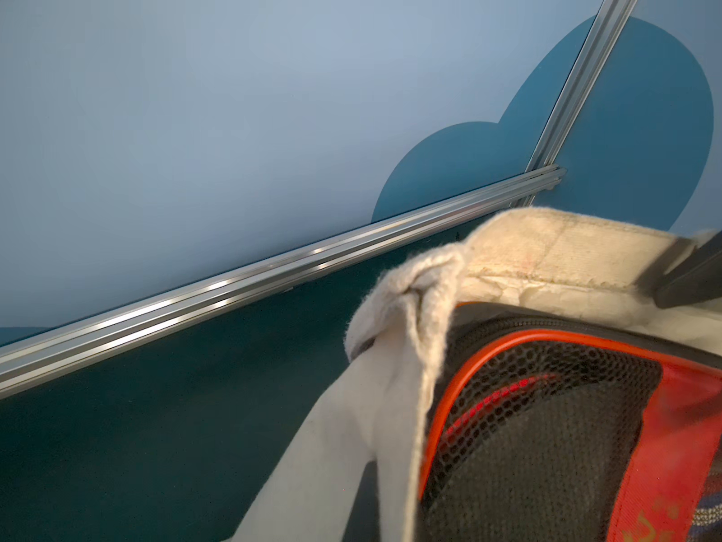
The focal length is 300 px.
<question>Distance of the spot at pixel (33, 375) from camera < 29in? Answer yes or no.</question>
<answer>yes</answer>
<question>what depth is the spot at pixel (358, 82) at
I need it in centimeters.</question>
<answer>34.6</answer>
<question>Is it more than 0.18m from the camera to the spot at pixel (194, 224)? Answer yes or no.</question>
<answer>yes</answer>
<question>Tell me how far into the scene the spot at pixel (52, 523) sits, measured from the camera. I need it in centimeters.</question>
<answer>26.2</answer>
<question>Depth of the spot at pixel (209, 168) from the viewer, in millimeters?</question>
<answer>325</answer>
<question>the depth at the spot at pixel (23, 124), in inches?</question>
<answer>9.6</answer>
